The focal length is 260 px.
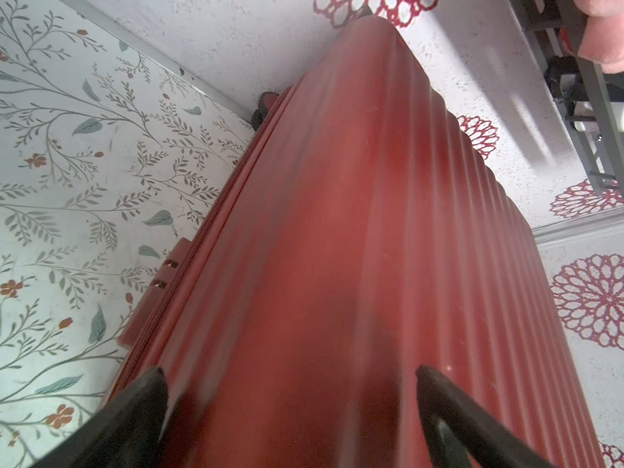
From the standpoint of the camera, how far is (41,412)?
195 mm

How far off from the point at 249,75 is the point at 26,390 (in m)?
0.425

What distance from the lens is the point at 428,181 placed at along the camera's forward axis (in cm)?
19.3

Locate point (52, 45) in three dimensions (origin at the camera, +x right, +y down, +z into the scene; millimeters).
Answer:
(-286, -196, 272)

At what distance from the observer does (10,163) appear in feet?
0.731

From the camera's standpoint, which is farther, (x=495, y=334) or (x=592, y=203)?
(x=592, y=203)

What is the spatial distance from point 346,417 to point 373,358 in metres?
0.025

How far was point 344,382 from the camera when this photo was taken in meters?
0.101

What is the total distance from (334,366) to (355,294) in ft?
0.098

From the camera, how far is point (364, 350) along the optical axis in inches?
4.39

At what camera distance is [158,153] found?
0.313m

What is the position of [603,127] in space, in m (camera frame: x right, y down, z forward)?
(0.339, -0.116, 0.323)

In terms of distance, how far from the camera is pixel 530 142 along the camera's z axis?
506mm

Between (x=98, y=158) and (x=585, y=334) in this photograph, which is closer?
(x=98, y=158)

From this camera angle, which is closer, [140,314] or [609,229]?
[140,314]

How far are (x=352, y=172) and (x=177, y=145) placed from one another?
0.286 metres

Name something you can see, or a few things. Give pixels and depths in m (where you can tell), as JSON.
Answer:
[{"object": "zipper track", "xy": [193, 259]}, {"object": "ribbed shell", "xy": [347, 243], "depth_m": 0.124}]

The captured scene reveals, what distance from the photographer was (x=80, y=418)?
208 mm
